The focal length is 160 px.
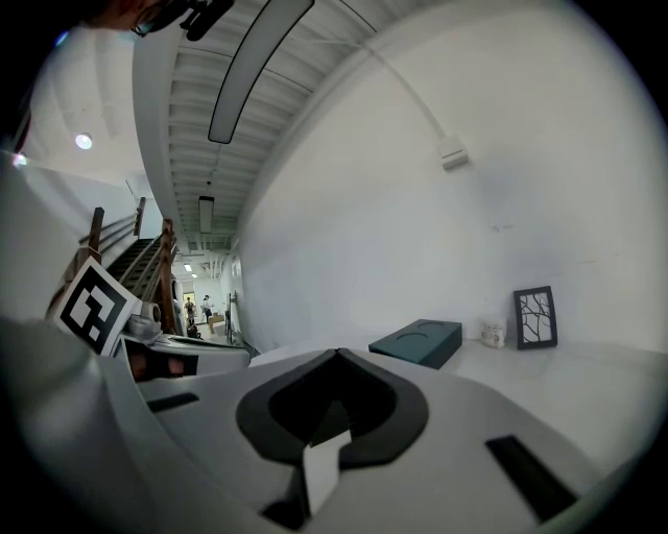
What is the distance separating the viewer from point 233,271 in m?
2.749

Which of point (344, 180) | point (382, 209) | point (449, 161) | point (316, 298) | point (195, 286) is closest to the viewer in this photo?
point (449, 161)

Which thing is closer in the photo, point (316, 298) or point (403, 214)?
point (403, 214)

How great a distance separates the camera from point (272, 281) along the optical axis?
1.337 metres

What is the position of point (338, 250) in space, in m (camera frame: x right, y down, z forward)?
(0.011, -0.085, 0.743)

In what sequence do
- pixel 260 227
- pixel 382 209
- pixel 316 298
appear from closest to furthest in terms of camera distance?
pixel 382 209 → pixel 316 298 → pixel 260 227

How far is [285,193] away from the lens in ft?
3.682

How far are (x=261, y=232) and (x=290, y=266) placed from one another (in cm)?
72.5

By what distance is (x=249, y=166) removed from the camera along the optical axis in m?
1.543

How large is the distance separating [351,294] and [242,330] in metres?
2.853

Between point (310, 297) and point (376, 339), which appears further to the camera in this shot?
point (310, 297)

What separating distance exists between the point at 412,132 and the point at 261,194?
62.80 inches

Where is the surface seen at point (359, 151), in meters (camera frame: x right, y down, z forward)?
(0.105, -0.532, 0.617)

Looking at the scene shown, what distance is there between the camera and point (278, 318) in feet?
4.321

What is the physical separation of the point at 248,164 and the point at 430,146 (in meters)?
1.916

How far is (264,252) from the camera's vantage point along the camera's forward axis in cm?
147.2

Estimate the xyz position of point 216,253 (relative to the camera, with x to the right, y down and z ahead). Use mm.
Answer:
(-2797, -346, 3163)

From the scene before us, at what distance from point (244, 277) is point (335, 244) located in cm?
192.7

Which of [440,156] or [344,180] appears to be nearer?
[440,156]

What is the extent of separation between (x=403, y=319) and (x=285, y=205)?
1092mm

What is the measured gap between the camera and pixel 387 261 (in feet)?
1.854

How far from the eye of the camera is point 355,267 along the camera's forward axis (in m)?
0.676

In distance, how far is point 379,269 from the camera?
592mm
